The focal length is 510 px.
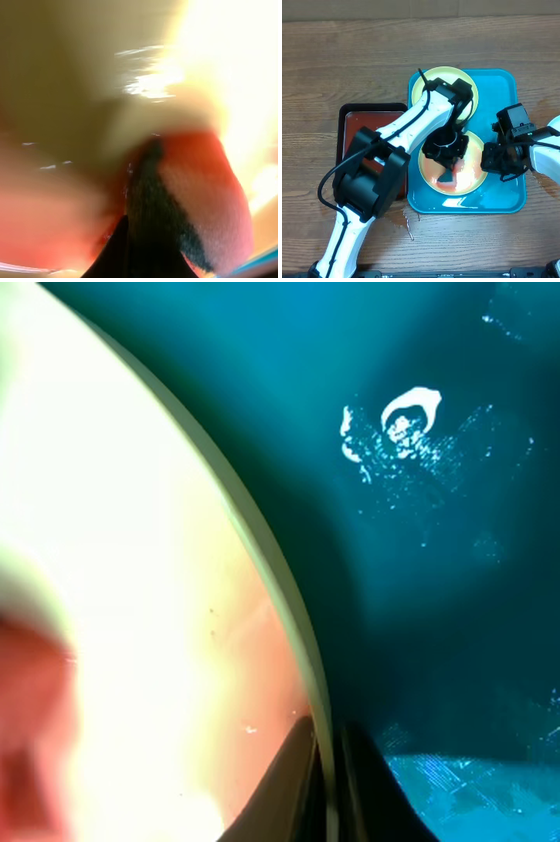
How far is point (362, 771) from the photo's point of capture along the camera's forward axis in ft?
0.228

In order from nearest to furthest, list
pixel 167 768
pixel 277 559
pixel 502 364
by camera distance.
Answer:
1. pixel 502 364
2. pixel 277 559
3. pixel 167 768

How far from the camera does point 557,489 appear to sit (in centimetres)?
7.1

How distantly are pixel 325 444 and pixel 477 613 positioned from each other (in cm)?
3.8

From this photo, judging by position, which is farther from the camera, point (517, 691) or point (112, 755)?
point (112, 755)

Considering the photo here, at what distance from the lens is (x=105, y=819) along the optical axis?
12.7 cm

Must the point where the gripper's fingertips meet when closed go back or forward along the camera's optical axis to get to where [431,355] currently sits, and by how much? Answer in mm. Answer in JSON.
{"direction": "back", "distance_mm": 22}

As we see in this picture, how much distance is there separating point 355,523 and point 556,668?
0.041 metres

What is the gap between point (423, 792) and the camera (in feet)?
0.314

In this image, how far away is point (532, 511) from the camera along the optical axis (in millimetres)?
74

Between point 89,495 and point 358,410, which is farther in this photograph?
point 89,495

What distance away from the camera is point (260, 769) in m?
0.106

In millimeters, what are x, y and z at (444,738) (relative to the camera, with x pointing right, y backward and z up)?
(30, -91, -33)

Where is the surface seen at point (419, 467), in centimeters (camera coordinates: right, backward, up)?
(2.2, -7.8, 1.5)

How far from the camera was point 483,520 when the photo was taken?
0.077 metres

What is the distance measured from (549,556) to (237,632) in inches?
2.24

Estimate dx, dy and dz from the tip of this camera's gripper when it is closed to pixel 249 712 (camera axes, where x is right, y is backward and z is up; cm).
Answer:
(-1.5, -0.8, 0.4)

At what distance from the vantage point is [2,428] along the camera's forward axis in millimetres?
104

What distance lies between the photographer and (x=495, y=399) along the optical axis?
7.1 centimetres

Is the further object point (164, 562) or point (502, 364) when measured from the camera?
point (164, 562)

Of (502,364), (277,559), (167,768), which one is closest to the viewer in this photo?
(502,364)

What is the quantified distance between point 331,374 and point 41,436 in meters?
0.059

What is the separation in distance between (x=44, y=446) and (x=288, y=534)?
5.1 centimetres

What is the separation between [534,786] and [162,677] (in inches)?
2.97

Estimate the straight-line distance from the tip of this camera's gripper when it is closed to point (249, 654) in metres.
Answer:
0.023

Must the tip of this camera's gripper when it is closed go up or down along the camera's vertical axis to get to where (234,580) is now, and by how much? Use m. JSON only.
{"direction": "up", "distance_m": 0.031}

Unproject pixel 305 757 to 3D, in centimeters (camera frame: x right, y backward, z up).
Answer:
(0.4, -7.5, -2.9)
